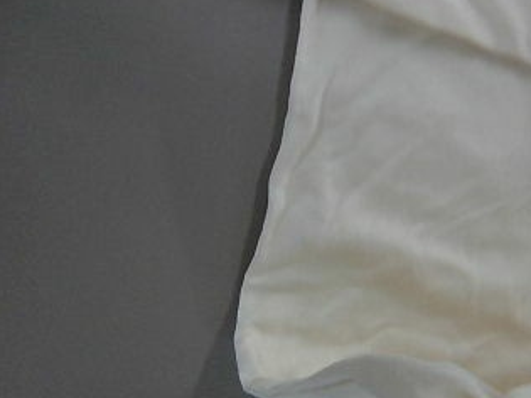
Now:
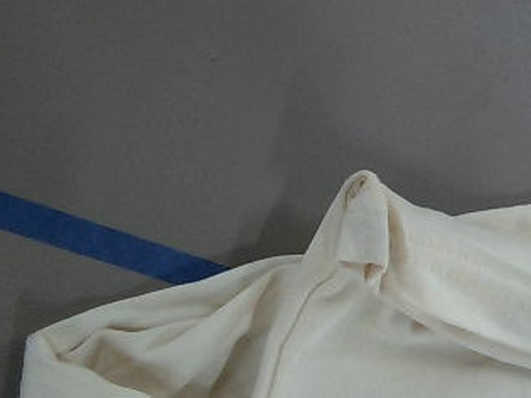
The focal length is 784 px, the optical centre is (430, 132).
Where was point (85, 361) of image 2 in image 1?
out of view
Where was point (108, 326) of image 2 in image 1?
out of view
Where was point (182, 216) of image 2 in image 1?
out of view
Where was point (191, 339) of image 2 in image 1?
out of view
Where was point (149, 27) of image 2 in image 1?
out of view
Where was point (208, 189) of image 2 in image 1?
out of view
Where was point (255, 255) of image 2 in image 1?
out of view
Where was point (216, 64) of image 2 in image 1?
out of view
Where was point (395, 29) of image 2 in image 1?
out of view
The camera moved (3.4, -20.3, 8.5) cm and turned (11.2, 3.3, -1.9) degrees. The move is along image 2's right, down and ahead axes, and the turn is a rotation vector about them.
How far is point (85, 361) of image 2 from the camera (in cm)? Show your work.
In image 1: out of view, so can't triangulate
Estimated depth ≈ 22.4 cm
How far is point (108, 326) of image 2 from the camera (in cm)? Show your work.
In image 1: out of view, so can't triangulate
Estimated depth ≈ 22.9 cm
